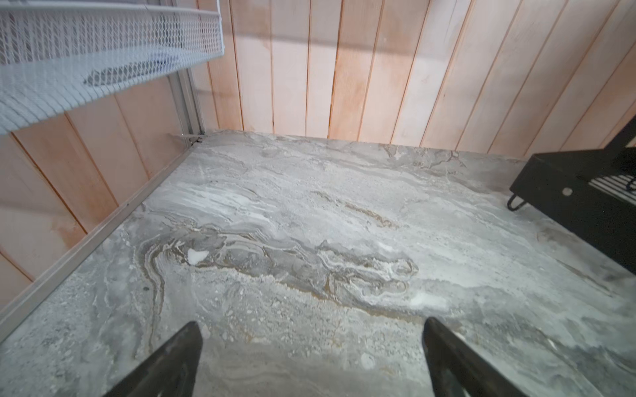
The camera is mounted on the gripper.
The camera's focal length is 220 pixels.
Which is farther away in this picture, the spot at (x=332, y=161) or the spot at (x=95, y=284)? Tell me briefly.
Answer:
The spot at (x=332, y=161), I'd say.
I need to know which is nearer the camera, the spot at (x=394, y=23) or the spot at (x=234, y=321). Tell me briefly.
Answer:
The spot at (x=234, y=321), it seems.
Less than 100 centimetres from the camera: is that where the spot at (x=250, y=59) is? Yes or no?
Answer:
yes
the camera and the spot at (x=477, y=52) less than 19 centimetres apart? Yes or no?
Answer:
no
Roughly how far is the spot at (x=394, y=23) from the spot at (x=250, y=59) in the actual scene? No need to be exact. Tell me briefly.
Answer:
Approximately 26 centimetres.
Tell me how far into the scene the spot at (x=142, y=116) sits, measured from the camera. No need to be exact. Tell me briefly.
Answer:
Approximately 36 centimetres.
